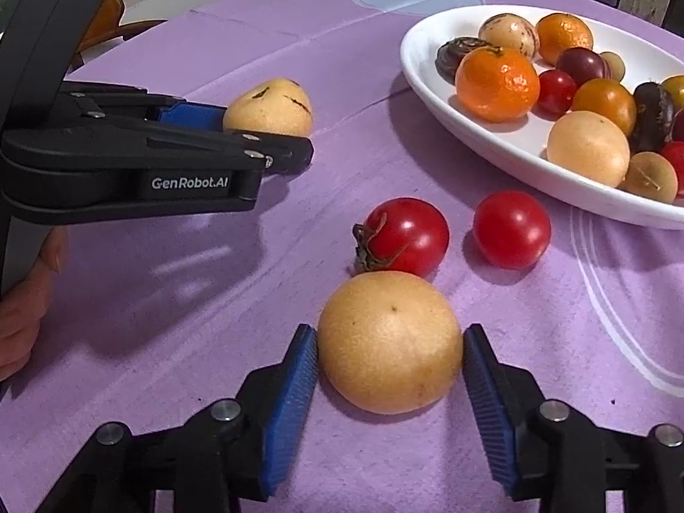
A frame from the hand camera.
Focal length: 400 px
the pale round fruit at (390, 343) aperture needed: 1.7 in
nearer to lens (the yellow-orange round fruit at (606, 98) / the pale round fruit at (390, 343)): the pale round fruit
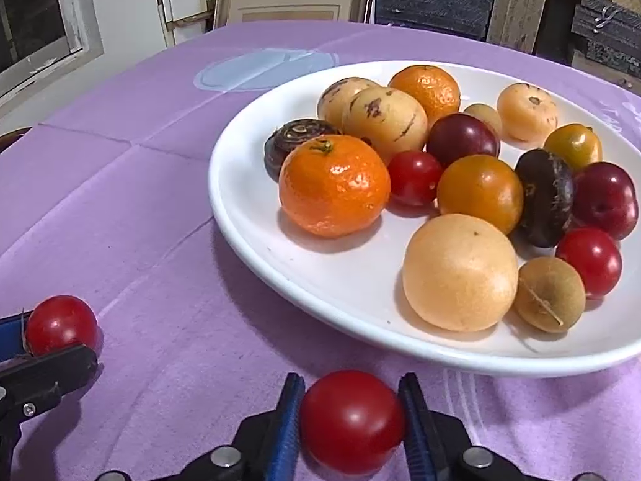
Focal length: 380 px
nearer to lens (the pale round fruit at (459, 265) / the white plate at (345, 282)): the pale round fruit
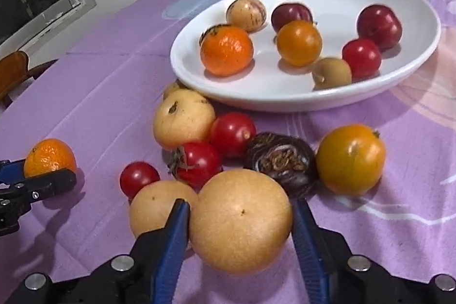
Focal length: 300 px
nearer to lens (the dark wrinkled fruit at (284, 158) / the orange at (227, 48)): the dark wrinkled fruit
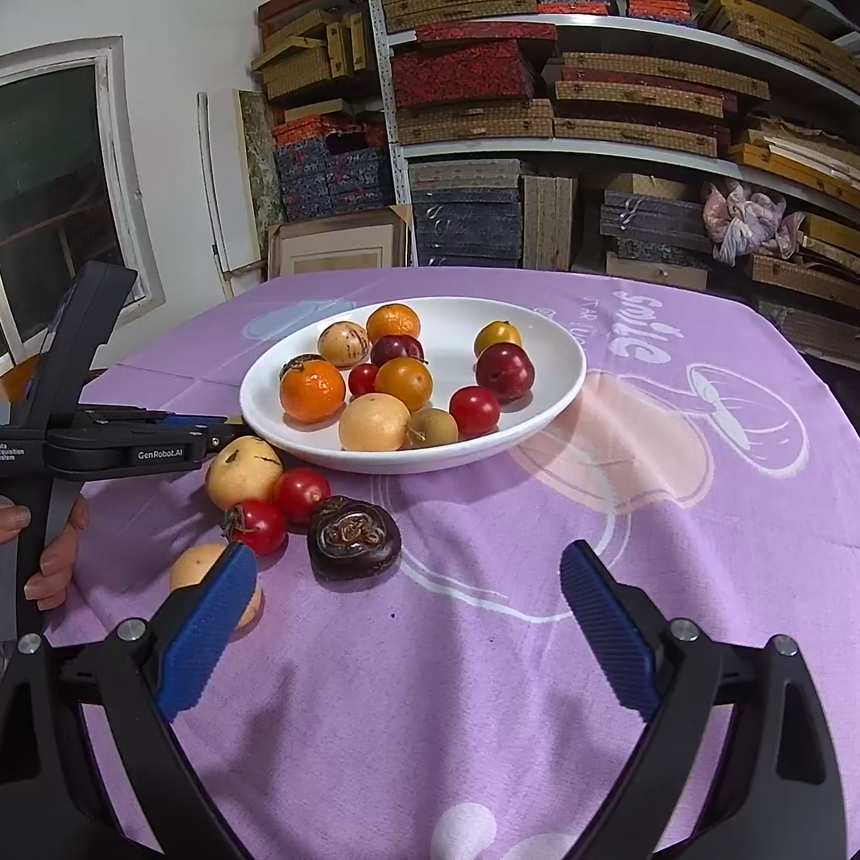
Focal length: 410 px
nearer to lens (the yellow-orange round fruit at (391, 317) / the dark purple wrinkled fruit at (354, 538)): the dark purple wrinkled fruit
